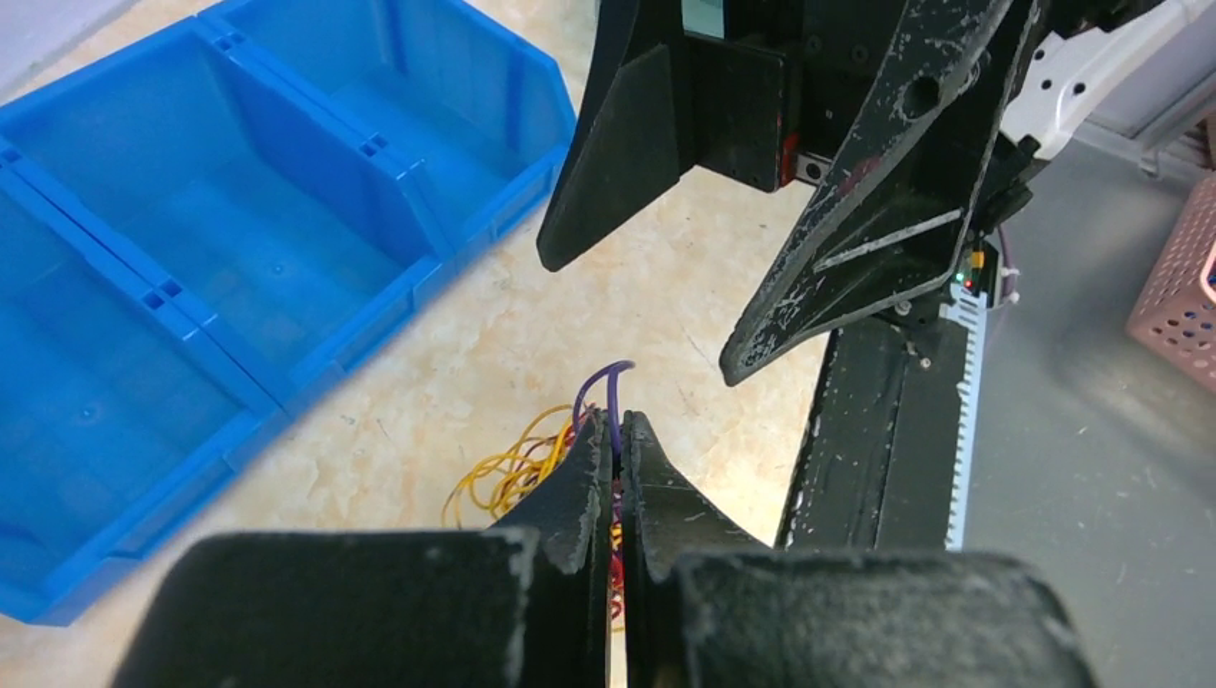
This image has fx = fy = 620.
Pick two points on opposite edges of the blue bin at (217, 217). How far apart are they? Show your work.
Real size ≈ 25.2 cm
Opposite edges: (52, 84), (325, 390)
Size in the image = √((325 − 52)² + (390 − 84)²) = 410 px
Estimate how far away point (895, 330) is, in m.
0.541
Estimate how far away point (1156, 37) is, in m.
0.385
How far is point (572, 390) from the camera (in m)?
0.470
